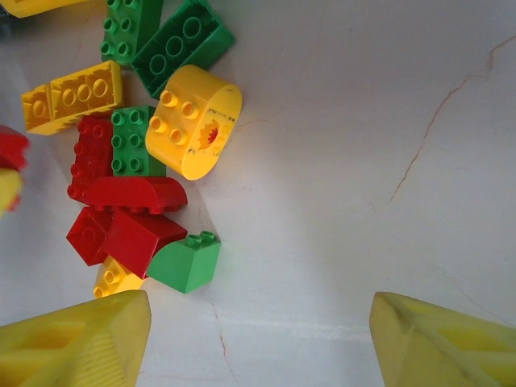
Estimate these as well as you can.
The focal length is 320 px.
Operator: Should the camera swing left or right to carry the red block seen at (86, 234) away from the centre of the view?
Robot: right
Operator: If you number the objects in this photo along a horizontal line so that the red block seen at (86, 234) gets a larger number than the small green brick seen at (183, 265), do you start counting from the right or left?
Robot: right
